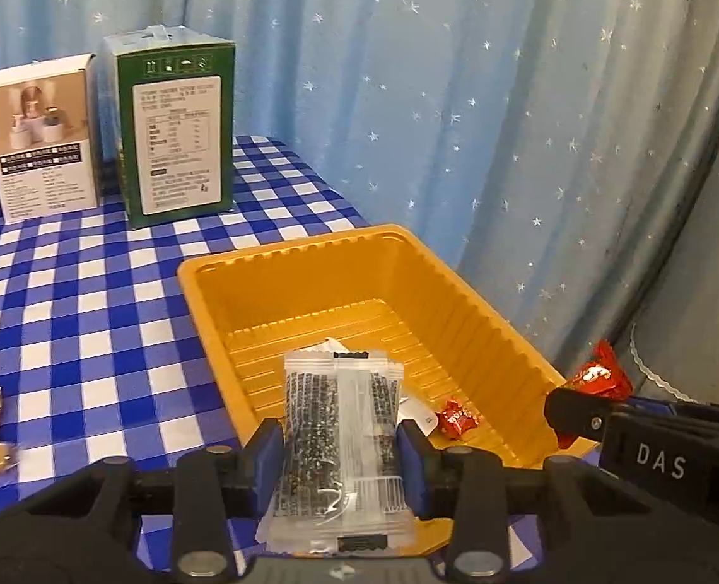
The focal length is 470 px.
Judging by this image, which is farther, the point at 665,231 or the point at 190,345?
the point at 665,231

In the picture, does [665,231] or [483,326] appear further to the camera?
[665,231]

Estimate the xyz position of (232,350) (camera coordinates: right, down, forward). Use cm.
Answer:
(-10.5, 4.8, 37.7)

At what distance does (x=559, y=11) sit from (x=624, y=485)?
3.122ft

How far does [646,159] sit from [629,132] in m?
0.110

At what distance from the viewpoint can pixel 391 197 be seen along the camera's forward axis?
0.971 m

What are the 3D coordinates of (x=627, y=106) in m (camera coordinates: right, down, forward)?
(0.593, -0.415, 0.862)

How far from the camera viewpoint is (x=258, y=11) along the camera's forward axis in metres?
0.670

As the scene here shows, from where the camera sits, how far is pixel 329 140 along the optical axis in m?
0.874

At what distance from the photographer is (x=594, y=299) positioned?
123.5cm

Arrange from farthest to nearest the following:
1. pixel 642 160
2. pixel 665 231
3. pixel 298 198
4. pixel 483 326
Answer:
1. pixel 665 231
2. pixel 642 160
3. pixel 298 198
4. pixel 483 326

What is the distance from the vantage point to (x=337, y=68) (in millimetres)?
783

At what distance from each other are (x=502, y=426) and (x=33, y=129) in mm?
585

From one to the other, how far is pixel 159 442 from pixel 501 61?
908 millimetres

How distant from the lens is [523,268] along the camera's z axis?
1.109 meters

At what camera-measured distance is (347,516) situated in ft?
0.419

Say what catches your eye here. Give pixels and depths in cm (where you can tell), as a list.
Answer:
- desk (58, 307): 37.8 cm
- clear sesame bar (339, 433)

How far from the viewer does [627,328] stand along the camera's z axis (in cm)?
119.9
